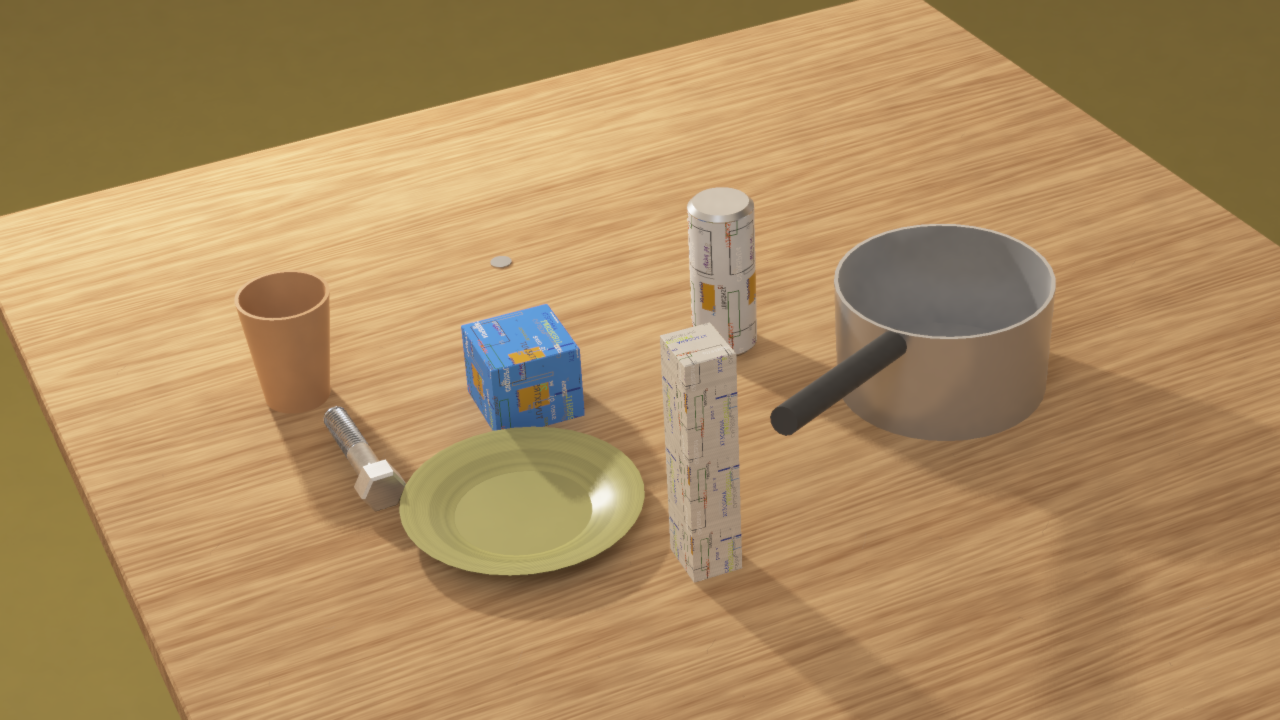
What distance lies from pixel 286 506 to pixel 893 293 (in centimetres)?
52.0

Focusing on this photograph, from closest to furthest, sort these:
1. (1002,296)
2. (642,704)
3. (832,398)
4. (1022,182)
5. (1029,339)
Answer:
1. (642,704)
2. (832,398)
3. (1029,339)
4. (1002,296)
5. (1022,182)

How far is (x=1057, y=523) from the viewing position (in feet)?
5.40

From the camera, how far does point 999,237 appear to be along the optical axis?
180.6 centimetres

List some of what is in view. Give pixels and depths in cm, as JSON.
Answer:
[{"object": "can", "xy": [723, 265], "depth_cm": 179.3}, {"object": "plate", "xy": [521, 500], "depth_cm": 169.2}]

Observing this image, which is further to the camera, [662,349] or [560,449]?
[560,449]

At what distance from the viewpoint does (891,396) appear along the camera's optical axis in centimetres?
172.9

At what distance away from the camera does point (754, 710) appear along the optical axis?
1495mm

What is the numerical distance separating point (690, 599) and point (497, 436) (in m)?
0.23

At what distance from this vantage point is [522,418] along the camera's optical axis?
1.76 m

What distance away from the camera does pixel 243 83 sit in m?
4.18

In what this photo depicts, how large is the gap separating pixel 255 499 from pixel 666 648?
362mm

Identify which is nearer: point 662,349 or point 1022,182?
point 662,349

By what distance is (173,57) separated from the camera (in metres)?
4.29

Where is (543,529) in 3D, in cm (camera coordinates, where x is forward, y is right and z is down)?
(166.2, -7.1, 12.4)

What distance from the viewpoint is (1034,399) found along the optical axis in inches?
69.12

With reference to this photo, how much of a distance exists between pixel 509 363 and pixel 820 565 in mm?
296

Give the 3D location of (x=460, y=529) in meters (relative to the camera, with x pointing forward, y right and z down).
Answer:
(1.666, -0.132, 0.125)
